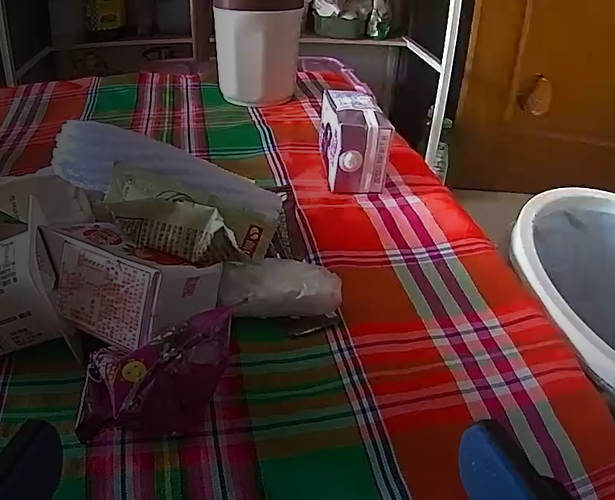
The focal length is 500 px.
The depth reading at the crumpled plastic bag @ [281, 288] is 0.224m.
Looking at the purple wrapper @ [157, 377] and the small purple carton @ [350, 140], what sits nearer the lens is the purple wrapper.
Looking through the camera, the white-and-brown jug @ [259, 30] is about 0.411m away.
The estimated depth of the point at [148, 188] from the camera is 0.218m.
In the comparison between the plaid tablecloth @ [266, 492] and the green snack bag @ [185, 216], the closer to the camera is the plaid tablecloth.
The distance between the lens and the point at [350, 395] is 0.203m.
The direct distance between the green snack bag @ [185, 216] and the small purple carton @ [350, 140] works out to 0.138m.
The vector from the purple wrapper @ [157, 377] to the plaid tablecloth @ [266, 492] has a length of 0.059m.
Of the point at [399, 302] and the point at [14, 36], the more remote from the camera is the point at [14, 36].
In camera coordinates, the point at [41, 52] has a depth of 1.077m.
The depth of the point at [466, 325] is 0.248m.
